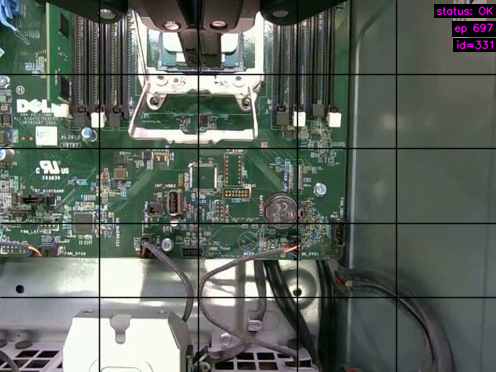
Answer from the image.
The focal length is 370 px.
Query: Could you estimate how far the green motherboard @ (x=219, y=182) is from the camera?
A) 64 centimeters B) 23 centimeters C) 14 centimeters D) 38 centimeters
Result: B) 23 centimeters
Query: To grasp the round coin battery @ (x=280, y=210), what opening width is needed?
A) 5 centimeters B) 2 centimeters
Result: B) 2 centimeters
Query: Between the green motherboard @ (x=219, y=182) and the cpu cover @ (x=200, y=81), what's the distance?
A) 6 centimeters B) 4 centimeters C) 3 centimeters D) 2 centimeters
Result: A) 6 centimeters
